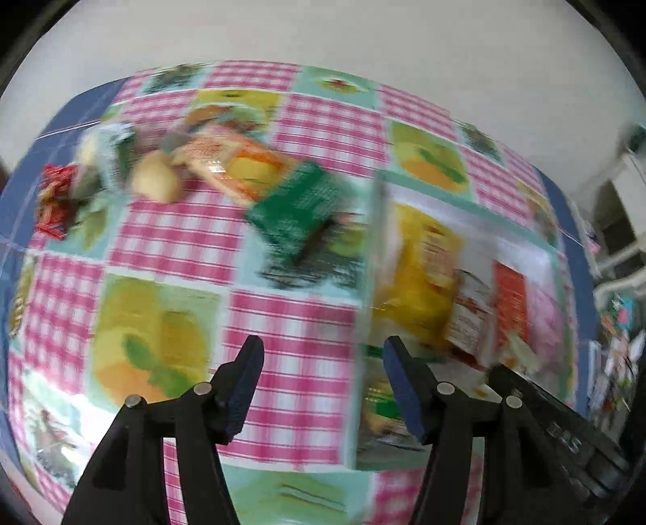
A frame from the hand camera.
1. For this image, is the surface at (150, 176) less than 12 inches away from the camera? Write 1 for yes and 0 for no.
1
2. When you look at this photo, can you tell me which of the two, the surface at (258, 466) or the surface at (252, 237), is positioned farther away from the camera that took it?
the surface at (252, 237)
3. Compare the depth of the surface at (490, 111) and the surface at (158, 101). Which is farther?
the surface at (490, 111)
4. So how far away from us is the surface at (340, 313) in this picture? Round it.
7 inches
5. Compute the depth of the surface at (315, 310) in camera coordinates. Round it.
7 inches
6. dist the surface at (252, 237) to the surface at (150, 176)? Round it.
4 inches
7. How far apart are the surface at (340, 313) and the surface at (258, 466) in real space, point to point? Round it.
5 inches
